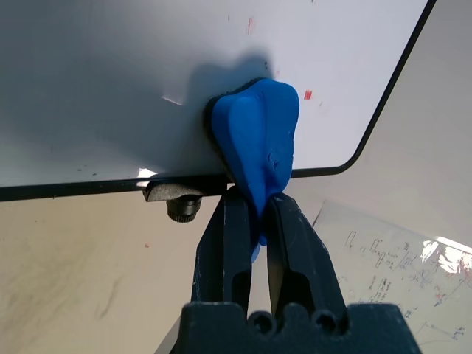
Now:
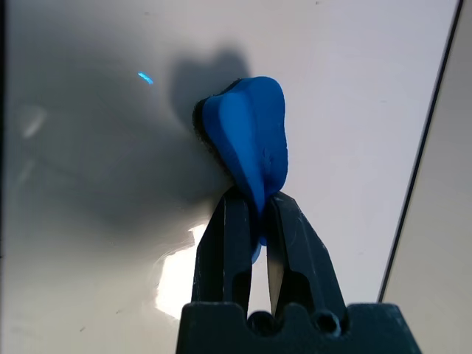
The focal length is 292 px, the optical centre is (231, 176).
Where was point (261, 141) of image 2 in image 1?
moved
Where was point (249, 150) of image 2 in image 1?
moved
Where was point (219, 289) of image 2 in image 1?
on the gripper
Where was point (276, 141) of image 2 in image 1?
moved
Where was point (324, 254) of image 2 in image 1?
on the gripper
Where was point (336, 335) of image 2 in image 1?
on the gripper
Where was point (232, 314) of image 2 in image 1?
on the gripper
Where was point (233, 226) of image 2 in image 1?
on the gripper
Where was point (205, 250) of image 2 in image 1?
on the gripper
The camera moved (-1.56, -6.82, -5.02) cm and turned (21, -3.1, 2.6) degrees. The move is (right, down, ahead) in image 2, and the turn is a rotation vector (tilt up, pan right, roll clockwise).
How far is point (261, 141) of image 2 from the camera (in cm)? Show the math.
Same point in image 1: it moved, so can't triangulate
Estimated depth ≈ 11.1 cm
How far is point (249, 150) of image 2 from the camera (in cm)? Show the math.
Same point in image 1: it moved, so can't triangulate
Estimated depth ≈ 10.8 cm
